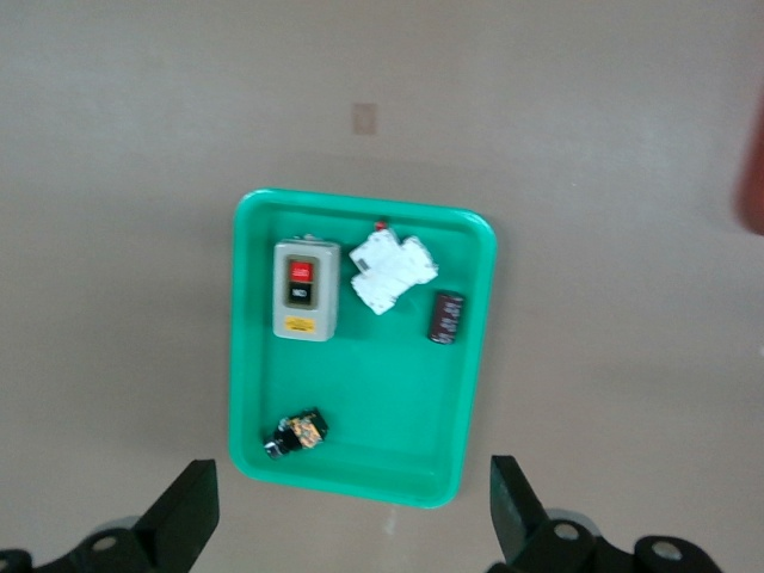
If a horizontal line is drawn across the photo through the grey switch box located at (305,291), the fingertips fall below it.
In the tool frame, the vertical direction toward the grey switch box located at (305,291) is up.
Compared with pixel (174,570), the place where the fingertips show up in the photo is higher.
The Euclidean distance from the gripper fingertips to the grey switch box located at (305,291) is 11.8 inches.
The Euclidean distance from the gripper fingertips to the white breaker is 11.8 inches.
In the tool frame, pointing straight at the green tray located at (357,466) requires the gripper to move down.
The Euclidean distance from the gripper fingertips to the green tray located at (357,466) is 15.8 inches.
